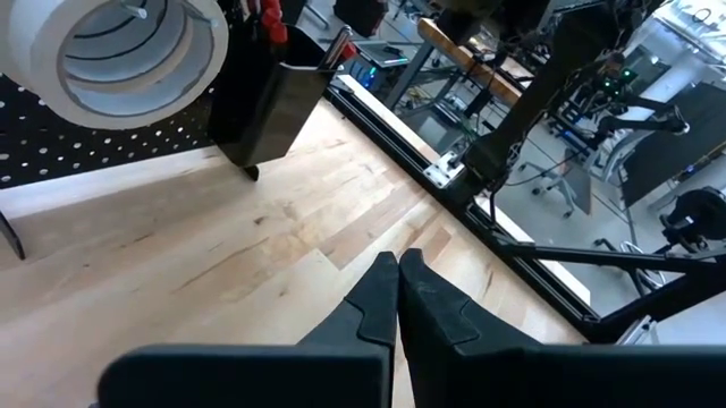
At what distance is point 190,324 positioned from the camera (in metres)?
0.34

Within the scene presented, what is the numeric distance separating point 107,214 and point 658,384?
0.44m

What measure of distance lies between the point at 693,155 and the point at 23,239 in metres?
5.79

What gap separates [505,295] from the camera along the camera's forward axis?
2.089ft

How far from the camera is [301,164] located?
0.59m

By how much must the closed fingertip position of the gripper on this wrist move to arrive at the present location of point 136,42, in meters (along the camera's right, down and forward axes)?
(-0.138, -0.111, 0.094)

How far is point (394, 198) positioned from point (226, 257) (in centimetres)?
33.5

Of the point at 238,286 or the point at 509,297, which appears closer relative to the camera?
the point at 238,286

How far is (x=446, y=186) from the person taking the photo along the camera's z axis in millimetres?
736

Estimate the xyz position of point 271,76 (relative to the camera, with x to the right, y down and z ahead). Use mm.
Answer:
(-83, -116, 326)

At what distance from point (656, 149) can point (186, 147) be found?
18.869 feet

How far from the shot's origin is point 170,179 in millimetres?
433

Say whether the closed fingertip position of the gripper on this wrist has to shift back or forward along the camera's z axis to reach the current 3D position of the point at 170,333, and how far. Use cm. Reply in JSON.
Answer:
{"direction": "forward", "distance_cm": 21.3}

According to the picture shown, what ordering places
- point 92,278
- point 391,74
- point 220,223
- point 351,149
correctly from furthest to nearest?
point 391,74 > point 351,149 > point 220,223 > point 92,278

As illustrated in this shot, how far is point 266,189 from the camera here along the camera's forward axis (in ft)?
1.66

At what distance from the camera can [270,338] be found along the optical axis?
0.37m

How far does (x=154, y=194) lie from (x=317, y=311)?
0.734 feet

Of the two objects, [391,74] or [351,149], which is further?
[391,74]

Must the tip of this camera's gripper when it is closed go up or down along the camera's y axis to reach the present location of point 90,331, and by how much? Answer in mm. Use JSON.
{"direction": "down", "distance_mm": 81}

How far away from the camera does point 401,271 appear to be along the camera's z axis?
3.60 inches

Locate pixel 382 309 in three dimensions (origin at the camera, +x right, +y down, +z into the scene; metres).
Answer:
(0.003, 0.020, 0.070)

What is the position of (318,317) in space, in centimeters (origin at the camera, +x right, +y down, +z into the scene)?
(-5.3, 12.4, 41.2)

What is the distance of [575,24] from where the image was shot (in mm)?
462

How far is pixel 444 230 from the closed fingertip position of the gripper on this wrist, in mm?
582

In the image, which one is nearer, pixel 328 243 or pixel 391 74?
pixel 328 243

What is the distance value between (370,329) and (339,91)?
2.616ft

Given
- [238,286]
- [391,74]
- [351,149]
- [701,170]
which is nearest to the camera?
[238,286]
